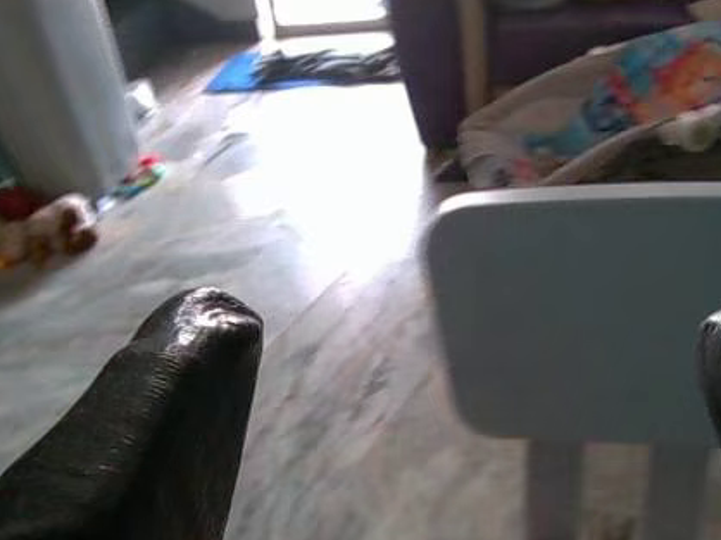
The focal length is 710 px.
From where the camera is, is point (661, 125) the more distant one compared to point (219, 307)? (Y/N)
Y

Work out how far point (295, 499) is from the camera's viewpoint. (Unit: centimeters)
105.5 cm

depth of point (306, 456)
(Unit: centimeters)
112.1 cm

